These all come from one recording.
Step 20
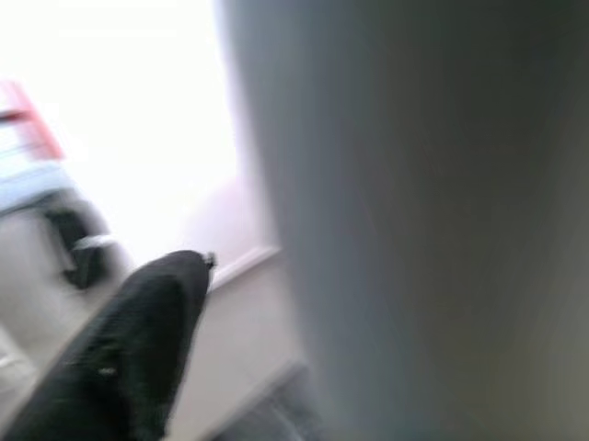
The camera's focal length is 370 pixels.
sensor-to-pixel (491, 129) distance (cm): 12.9
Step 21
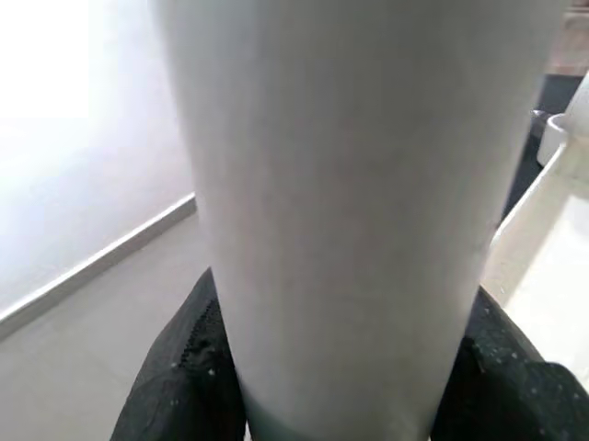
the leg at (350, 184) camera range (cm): 5.3
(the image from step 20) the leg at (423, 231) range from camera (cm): 14.9
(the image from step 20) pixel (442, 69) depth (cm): 13.1
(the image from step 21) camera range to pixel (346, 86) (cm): 4.9
